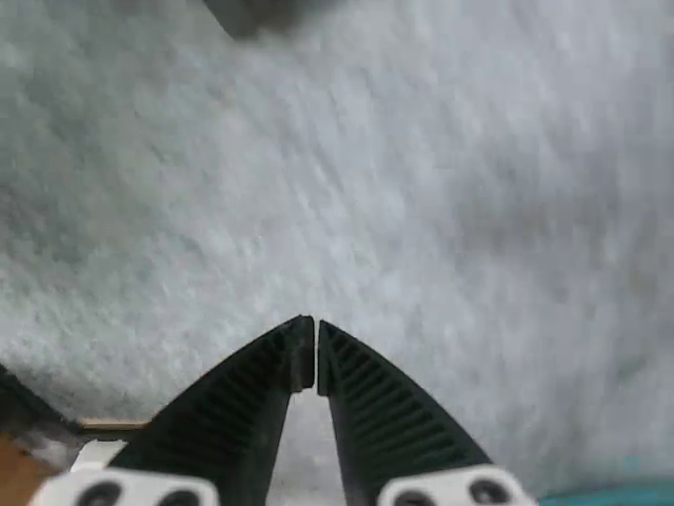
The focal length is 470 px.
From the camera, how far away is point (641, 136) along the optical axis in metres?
0.164

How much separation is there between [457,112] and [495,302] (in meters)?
0.082

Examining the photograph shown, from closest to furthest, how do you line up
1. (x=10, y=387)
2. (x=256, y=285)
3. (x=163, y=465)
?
(x=163, y=465)
(x=256, y=285)
(x=10, y=387)

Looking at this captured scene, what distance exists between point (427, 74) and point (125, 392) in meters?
0.205

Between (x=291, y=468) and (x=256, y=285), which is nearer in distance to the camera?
(x=256, y=285)

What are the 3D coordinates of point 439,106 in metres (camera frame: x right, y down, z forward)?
(0.032, -0.050, 0.163)

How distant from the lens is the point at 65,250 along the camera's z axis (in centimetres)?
19.9

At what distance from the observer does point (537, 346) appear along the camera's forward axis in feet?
0.692

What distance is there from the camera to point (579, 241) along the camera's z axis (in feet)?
0.606

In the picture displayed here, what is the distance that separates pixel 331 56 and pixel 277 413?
11.3 cm

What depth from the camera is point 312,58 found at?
0.516ft

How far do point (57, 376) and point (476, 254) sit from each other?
210 mm

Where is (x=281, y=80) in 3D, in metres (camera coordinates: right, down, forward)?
(-0.022, -0.059, 0.161)

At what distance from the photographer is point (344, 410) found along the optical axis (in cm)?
10.0

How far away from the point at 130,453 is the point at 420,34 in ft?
0.459

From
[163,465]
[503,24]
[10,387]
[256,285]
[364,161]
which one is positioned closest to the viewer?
[163,465]

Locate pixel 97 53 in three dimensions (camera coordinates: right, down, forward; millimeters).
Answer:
(-84, -67, 160)

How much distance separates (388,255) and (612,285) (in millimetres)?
92

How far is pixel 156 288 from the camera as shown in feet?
0.675

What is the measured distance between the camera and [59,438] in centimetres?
25.5

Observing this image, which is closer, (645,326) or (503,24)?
(503,24)

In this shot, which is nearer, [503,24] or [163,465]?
[163,465]

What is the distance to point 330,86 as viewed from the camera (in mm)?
161
